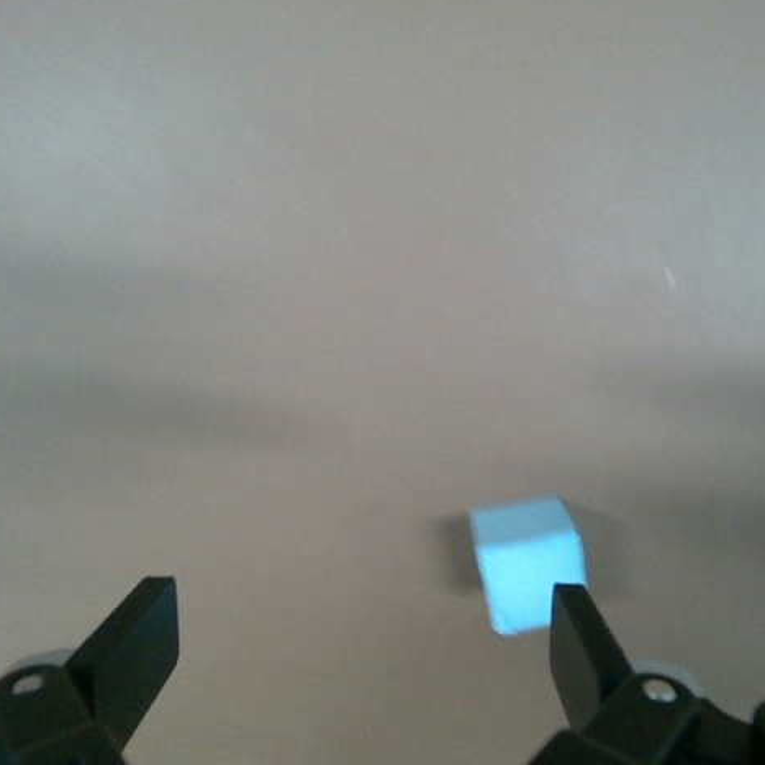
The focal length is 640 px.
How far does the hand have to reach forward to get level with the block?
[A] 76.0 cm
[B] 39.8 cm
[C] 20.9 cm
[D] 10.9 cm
[C]
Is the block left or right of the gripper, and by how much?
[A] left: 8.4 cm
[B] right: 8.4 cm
[B]
